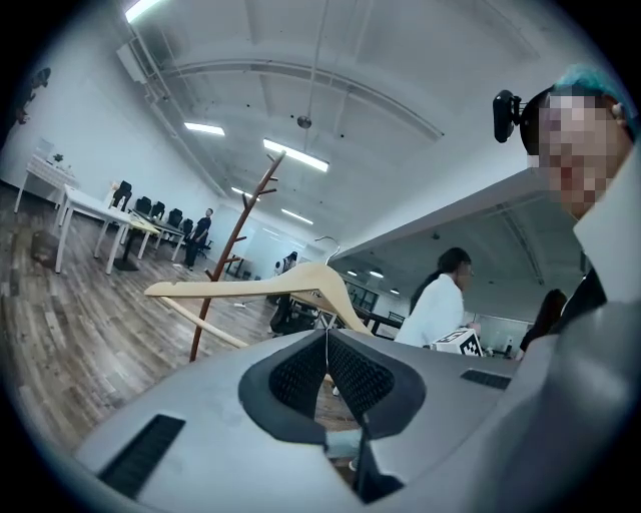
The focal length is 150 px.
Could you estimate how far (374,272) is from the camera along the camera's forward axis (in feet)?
17.43

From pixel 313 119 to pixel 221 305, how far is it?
12.072ft

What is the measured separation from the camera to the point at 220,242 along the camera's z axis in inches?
208.05

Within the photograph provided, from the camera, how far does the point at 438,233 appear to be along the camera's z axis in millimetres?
2749

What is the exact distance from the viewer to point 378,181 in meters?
3.05

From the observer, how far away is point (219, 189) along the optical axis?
4907mm

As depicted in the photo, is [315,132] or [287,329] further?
[315,132]

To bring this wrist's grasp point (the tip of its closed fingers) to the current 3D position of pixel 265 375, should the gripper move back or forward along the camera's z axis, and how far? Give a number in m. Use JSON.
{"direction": "back", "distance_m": 0.059}

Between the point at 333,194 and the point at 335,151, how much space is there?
5.190 feet

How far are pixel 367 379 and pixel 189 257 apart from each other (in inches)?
177.22

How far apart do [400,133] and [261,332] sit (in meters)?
3.78

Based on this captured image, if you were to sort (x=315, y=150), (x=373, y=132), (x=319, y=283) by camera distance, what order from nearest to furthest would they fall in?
1. (x=319, y=283)
2. (x=373, y=132)
3. (x=315, y=150)

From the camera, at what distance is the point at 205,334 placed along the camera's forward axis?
1379 mm

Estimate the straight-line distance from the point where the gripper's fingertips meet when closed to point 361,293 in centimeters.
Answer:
554.5

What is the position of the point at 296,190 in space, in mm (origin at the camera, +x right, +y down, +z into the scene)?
(-875, -2254, 4963)

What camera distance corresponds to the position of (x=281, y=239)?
5.47 metres

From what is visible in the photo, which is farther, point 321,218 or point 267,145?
point 321,218

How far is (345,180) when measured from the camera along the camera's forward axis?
351.8cm

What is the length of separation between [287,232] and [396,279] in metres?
4.57

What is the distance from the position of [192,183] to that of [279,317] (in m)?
5.56

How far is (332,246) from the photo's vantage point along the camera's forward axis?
5.75 meters

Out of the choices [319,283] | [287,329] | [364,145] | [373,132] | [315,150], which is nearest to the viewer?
[319,283]

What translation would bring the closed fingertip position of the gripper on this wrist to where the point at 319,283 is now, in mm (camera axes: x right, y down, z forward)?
(-11, -11, 124)

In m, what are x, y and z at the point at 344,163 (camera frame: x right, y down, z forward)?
(0.475, -2.011, 2.987)

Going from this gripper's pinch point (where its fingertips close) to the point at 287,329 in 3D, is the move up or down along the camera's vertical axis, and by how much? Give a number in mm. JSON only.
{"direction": "down", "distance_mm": 835}

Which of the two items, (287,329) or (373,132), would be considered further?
(373,132)

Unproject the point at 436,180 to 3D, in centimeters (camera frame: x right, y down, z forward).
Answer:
(129.0, -85.1, 137.1)
